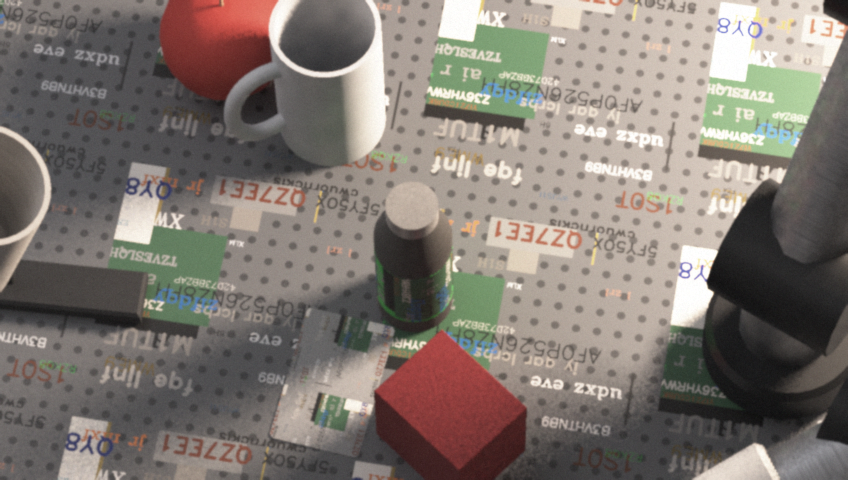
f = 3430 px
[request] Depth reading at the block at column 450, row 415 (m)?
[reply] 1.94 m
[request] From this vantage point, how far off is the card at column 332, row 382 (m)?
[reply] 2.02 m
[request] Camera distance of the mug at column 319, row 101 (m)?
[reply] 2.01 m
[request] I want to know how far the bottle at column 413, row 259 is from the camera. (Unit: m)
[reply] 1.95 m
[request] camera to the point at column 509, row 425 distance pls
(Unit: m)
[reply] 1.94 m
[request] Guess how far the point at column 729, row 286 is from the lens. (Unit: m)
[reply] 1.91 m
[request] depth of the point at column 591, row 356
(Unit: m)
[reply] 2.03 m
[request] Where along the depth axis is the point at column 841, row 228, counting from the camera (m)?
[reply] 1.87 m
